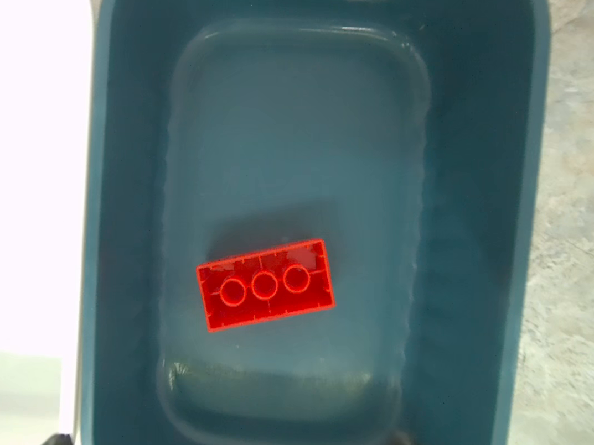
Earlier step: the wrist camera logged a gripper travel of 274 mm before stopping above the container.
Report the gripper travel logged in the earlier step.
274 mm
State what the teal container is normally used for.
It is normally used for holding or storing small items.
Seen from the camera, which is farther off, point (x=545, y=390) or point (x=184, y=53)?
point (x=545, y=390)
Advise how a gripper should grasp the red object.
Pinch it across its long sides.
Camera-to-point (x=314, y=387) range? Use metres. Round it. Number only.
0.21
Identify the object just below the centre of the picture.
It is a red plastic toy building brick lying upside down.
